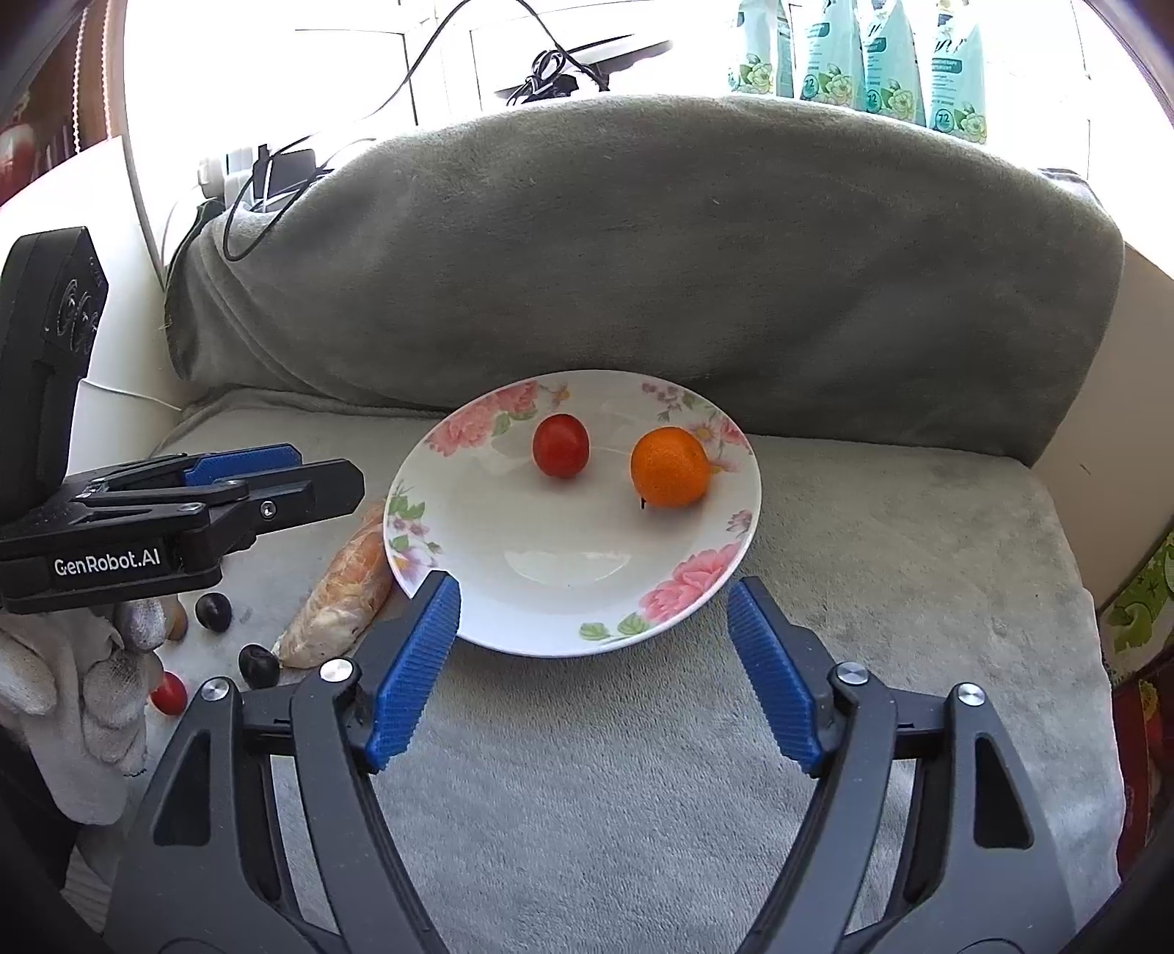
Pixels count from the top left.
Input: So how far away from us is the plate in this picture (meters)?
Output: 0.20m.
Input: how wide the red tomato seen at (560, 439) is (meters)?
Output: 0.03m.
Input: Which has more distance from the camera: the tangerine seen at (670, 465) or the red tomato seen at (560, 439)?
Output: The red tomato.
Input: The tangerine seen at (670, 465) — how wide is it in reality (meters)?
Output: 0.04m.
